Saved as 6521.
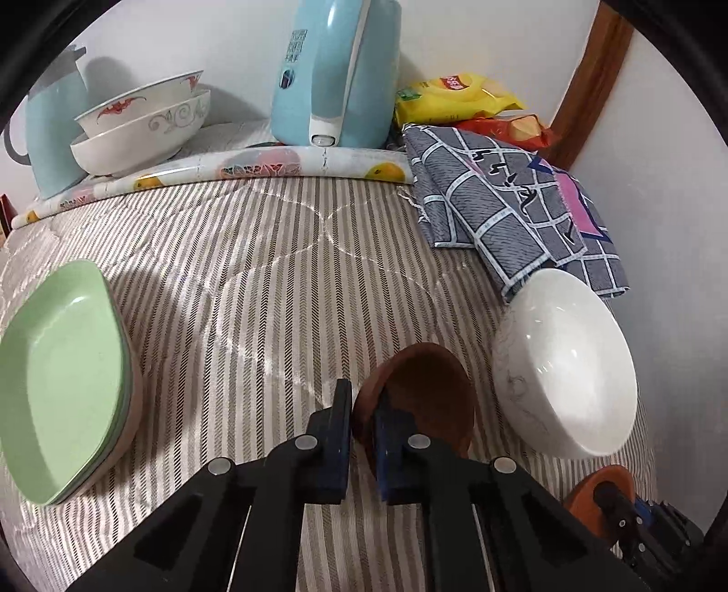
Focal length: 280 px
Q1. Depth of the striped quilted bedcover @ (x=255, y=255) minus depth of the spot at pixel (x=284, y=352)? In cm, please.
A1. 3.2 centimeters behind.

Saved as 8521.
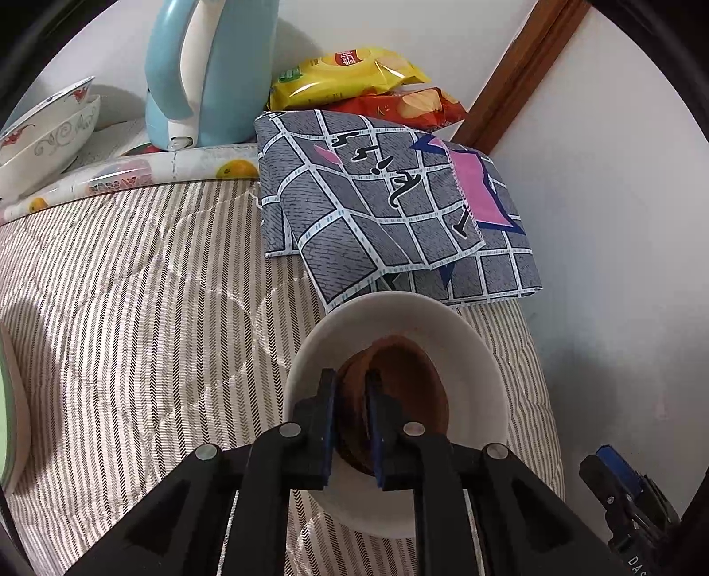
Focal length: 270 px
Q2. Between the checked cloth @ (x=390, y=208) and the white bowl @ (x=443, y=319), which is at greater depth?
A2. The checked cloth is farther.

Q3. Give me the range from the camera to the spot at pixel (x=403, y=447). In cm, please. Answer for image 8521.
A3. Estimated at 7.3 centimeters.

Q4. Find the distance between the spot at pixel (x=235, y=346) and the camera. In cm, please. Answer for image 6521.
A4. 15.1 centimeters.

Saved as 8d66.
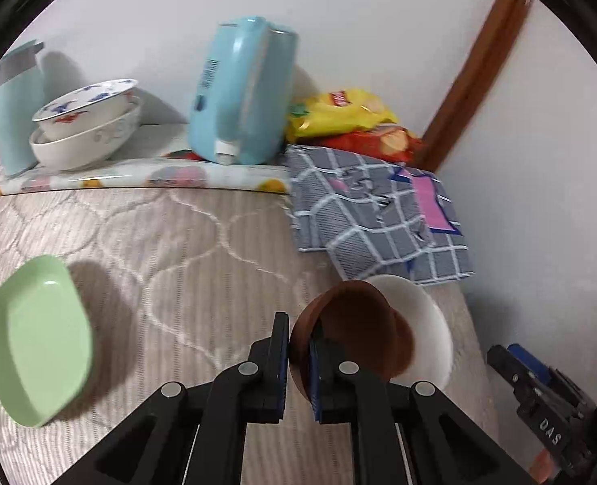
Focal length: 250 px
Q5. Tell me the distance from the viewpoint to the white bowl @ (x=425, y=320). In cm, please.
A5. About 21.4 centimeters from the camera.

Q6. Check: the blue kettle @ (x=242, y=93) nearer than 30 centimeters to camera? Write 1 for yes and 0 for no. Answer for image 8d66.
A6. 1

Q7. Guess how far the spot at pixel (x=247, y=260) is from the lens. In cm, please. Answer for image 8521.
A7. Maybe 18.7 centimeters.

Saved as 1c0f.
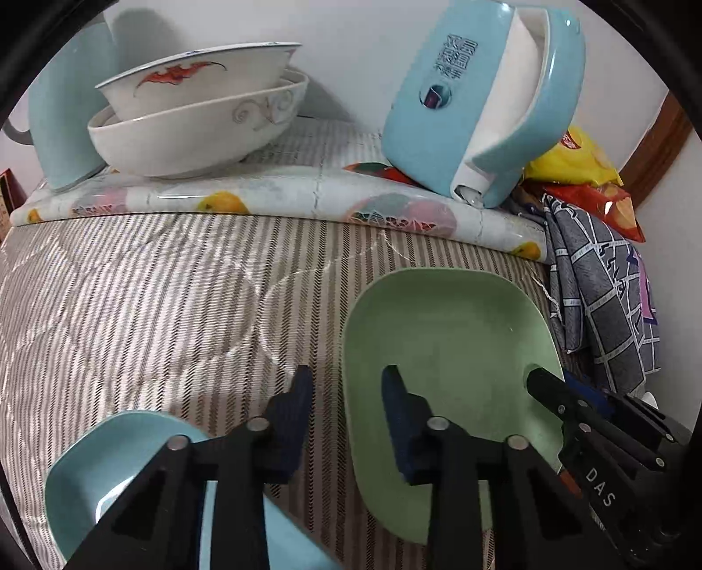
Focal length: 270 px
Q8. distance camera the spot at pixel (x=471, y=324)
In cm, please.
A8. 16.2 centimeters from the camera.

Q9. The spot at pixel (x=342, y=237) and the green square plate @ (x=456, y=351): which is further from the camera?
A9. the spot at pixel (x=342, y=237)

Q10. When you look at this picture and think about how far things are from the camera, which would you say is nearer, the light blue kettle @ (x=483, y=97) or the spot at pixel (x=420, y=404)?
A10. The spot at pixel (x=420, y=404) is in front.

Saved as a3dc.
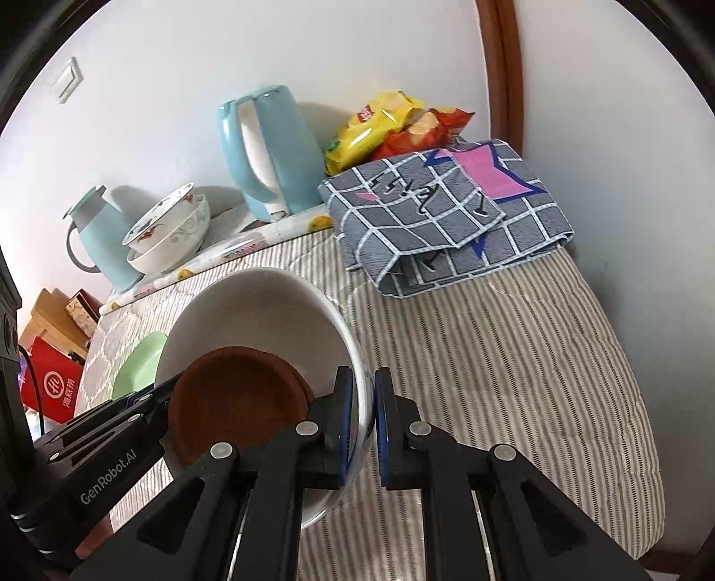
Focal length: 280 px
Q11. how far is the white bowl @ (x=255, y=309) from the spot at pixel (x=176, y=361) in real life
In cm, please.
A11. Looks like 5.8 centimeters.

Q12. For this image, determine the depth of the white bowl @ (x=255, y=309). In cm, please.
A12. Maybe 13.6 centimeters.

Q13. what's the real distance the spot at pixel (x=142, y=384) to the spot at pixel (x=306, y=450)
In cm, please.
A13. They're about 35.8 centimeters apart.

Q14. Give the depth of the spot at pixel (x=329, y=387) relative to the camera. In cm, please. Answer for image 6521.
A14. The spot at pixel (x=329, y=387) sits about 14.9 centimeters away.

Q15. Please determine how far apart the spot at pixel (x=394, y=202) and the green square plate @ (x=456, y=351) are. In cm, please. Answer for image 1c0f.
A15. It comes to 10.5 centimeters.

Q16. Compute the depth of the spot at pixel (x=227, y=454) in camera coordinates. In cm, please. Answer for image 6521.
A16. About 11.9 centimeters.

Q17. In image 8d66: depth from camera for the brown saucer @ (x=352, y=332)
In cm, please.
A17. The camera is 13.0 centimeters from the brown saucer @ (x=352, y=332).

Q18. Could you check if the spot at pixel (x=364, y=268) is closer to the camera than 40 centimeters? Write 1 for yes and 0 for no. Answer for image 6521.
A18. 1

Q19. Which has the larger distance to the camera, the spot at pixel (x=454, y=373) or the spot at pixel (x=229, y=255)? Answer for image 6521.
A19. Looks like the spot at pixel (x=229, y=255).

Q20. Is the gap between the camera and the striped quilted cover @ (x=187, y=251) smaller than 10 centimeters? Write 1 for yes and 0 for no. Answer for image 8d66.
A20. 0

